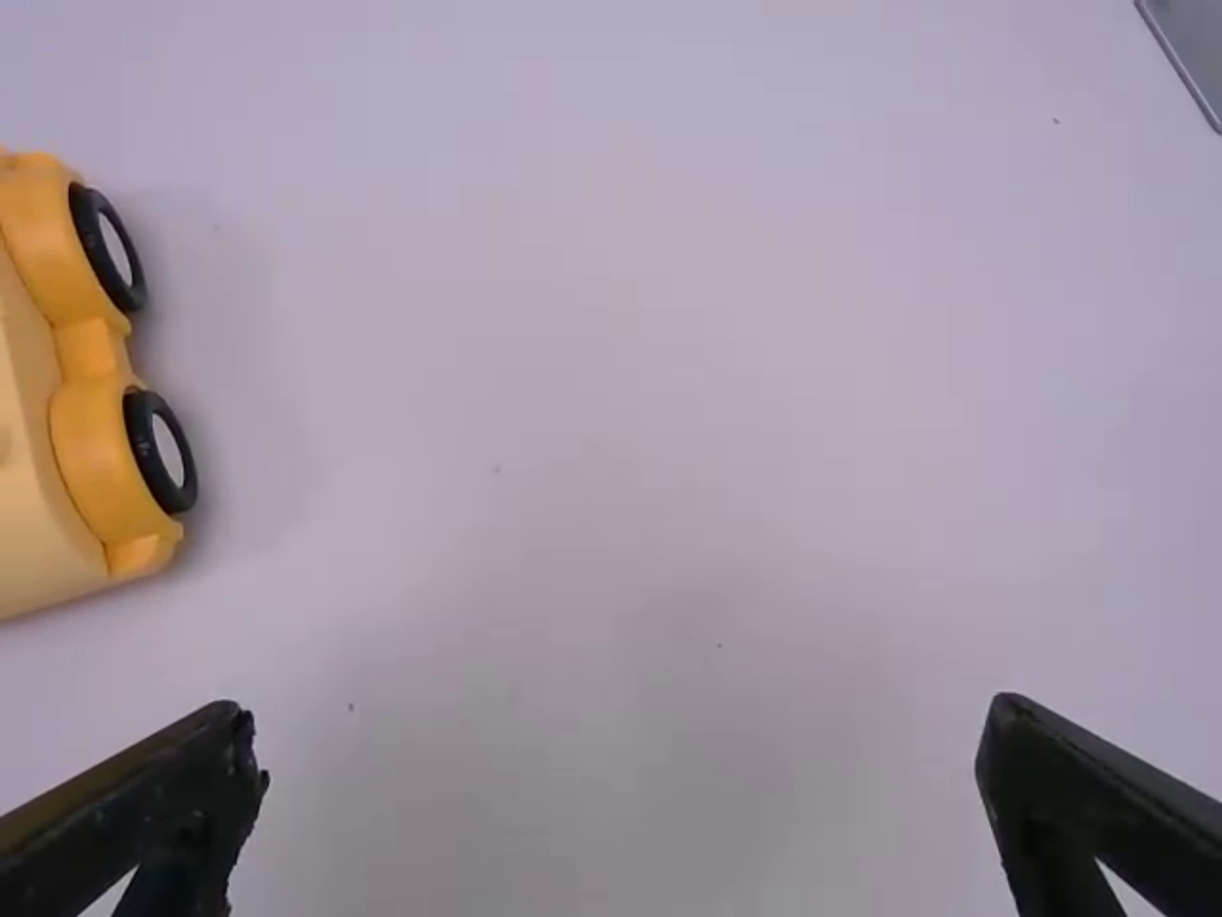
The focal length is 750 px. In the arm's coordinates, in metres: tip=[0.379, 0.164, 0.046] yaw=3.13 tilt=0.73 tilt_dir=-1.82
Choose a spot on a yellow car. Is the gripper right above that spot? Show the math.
Yellow car: at (96, 453)
Where the gripper would land: (547, 706)
Gap right in the image ≈ -0.087 m
Gap up in the image ≈ 0.046 m
Image right, in the arm's axes = (cos(yaw), sin(yaw)) = (cos(3.13), sin(3.13)) = (-1.000, 0.012)
Image up, in the arm's axes = (-sin(yaw), cos(yaw)) = (-0.012, -1.000)
Move = gap right × image right + gap up × image up = -0.087 × (-1.000, 0.012) + 0.046 × (-0.012, -1.000) = (0.086, -0.047) m
Target = tip + move = (0.379, 0.164) + (0.086, -0.047) = (0.465, 0.117) m
Length of the move = √(0.086² + (-0.047)²) = 0.098 m
Lined up (within 0.02 m)? 0.098 ≥ 0.02, so no
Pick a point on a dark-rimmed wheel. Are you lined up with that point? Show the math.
Dark-rimmed wheel: at (104, 237)
Where the gripper would land: (547, 706)
Gap right in the image ≈ -0.097 m
Gap up in the image ≈ 0.095 m
Image right, in the arm's axes = (cos(yaw), sin(yaw)) = (cos(3.13), sin(3.13)) = (-1.000, 0.012)
Image up, in the arm's axes = (-sin(yaw), cos(yaw)) = (-0.012, -1.000)
Move = gap right × image right + gap up × image up = -0.097 × (-1.000, 0.012) + 0.095 × (-0.012, -1.000) = (0.096, -0.096) m
Target = tip + move = (0.379, 0.164) + (0.096, -0.096) = (0.475, 0.068) m
Length of the move = √(0.096² + (-0.096)²) = 0.136 m
Lined up (within 0.02 m)? 0.136 ≥ 0.02, so no
